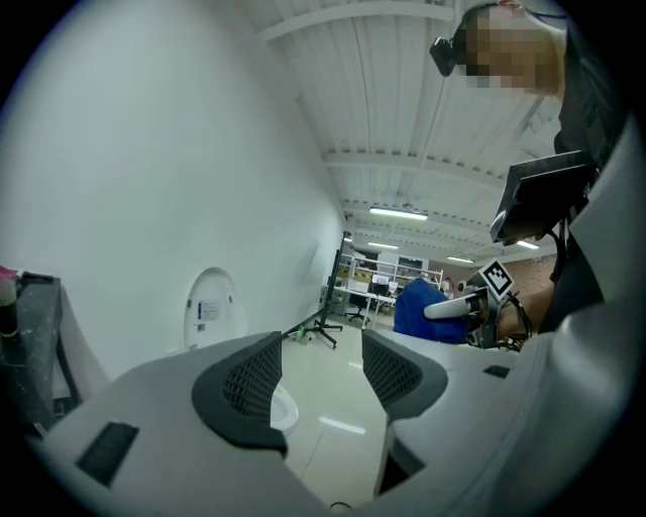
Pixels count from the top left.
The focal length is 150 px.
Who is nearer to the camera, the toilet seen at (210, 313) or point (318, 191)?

Out of the toilet seen at (210, 313) and point (318, 191), closest to the camera is the toilet seen at (210, 313).

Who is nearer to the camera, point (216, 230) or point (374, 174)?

Out of point (216, 230) and point (374, 174), closest to the camera is point (216, 230).

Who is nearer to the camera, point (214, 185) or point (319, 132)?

Out of point (214, 185) and point (319, 132), closest to the camera is point (214, 185).

